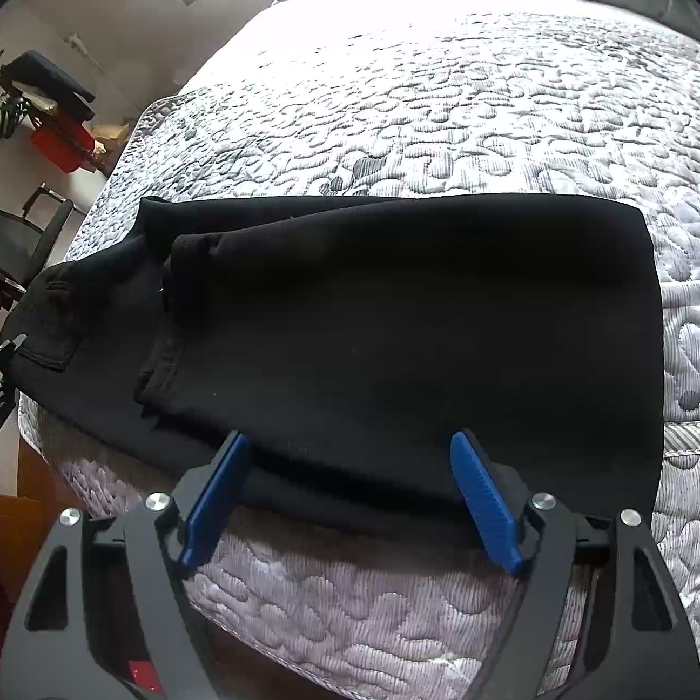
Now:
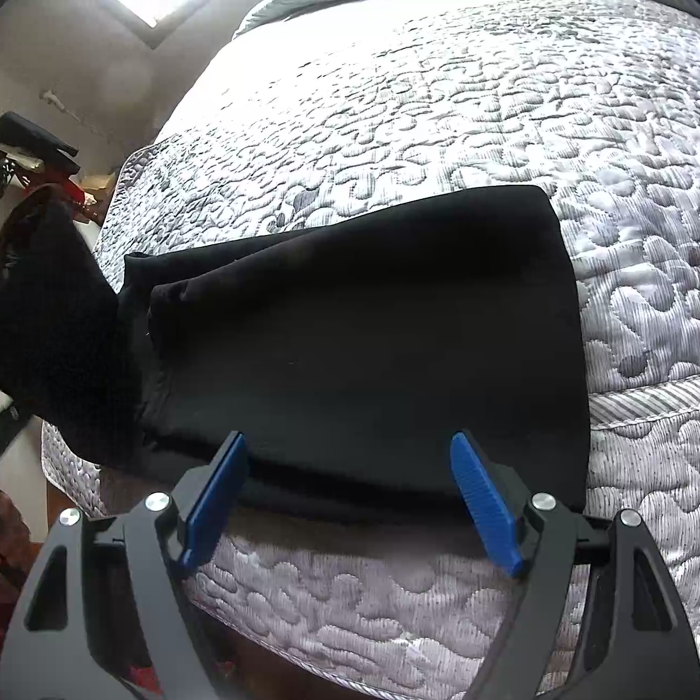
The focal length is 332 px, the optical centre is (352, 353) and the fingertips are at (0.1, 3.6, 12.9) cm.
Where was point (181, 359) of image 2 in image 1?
[196, 329]
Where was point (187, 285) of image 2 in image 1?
[220, 239]
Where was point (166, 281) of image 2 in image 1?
[193, 232]
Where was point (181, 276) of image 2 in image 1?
[212, 228]
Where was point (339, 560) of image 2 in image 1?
[387, 579]
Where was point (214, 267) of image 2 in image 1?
[257, 223]
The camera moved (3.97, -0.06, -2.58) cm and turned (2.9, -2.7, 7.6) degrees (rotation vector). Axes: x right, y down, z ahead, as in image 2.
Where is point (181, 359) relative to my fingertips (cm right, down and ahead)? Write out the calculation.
In image 1: (196, 329)
Lens distortion: too large to triangulate
Depth by eye ≈ 21.1 cm
Right of the camera ≈ -12.0 cm
Down from the camera ≈ 0.4 cm
Offset = (right, down, depth) − fingertips = (-12.0, 0.4, 21.1) − (0.1, 3.6, 12.9) = (-12.1, -3.2, 8.2) cm
If I closed now, would that point be between the fingertips? no
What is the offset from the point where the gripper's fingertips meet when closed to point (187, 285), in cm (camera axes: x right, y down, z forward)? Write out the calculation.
In image 1: (220, 239)
Lens distortion: too large to triangulate
Depth by eye ≈ 19.9 cm
Right of the camera ≈ -11.0 cm
Down from the camera ≈ -4.5 cm
Offset = (right, down, depth) − fingertips = (-11.0, -4.5, 19.9) − (0.1, 3.6, 12.9) = (-11.1, -8.1, 7.0) cm
If I closed now, would that point be between the fingertips? no
